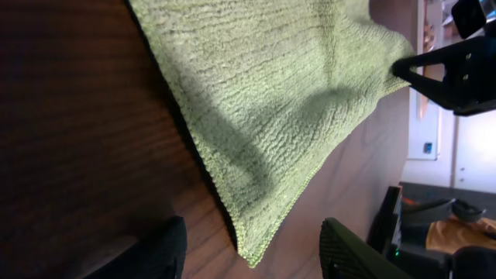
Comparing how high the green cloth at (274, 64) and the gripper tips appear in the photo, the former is higher.
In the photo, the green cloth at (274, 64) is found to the right of the gripper.
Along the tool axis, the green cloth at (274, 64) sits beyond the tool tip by 0.068 metres.
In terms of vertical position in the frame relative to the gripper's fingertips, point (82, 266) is further down.
